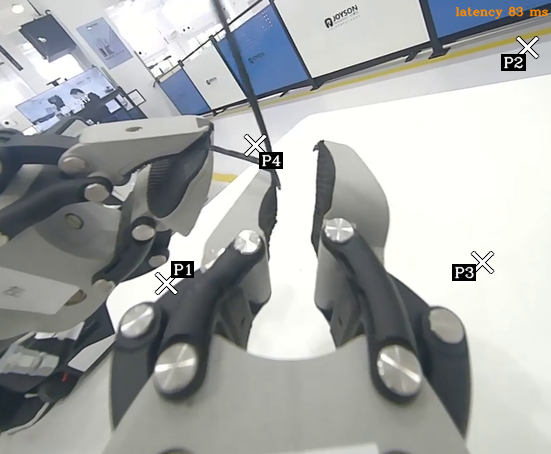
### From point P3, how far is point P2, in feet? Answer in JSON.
{"result_ft": 6.6}

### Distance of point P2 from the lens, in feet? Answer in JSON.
{"result_ft": 4.5}

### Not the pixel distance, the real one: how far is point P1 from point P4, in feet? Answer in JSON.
{"result_ft": 7.4}

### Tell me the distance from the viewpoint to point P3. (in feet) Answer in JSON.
{"result_ft": 0.8}

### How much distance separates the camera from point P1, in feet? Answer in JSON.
{"result_ft": 1.6}

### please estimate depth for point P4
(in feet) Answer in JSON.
{"result_ft": 8.5}

